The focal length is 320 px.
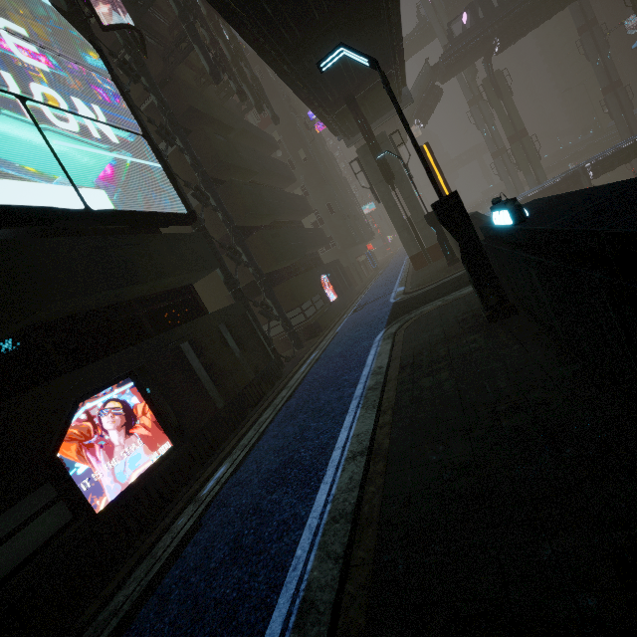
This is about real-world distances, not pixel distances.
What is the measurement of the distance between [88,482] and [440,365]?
719cm

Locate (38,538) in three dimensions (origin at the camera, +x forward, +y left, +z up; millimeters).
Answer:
(5344, 4701, -3699)

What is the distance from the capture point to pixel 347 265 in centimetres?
3456

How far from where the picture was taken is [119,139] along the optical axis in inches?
401

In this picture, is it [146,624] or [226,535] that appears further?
[226,535]

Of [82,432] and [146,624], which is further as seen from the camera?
[82,432]

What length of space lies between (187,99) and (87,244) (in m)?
12.4

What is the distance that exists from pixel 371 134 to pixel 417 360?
17.9 meters

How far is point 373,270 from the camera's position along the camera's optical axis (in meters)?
42.9

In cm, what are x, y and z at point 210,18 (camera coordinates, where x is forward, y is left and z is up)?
(2125, 721, 2002)

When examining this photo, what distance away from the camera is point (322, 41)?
12.9 m

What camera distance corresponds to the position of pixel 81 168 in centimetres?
845

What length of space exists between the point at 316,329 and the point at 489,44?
141 feet

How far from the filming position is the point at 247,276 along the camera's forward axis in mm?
17844

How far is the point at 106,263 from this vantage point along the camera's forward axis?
27.0ft

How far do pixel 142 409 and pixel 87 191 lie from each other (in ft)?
19.1

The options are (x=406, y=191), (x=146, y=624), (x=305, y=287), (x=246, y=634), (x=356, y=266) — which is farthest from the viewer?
(x=356, y=266)

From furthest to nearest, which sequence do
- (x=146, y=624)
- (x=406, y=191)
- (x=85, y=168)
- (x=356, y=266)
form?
(x=356, y=266) > (x=406, y=191) > (x=85, y=168) > (x=146, y=624)

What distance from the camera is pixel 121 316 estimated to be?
9.40 meters

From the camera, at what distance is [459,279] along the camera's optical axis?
13.2m

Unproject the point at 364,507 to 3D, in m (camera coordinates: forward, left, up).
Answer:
(4.00, -0.58, -2.37)

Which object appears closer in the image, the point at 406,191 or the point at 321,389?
the point at 321,389

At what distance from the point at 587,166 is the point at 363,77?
102 feet
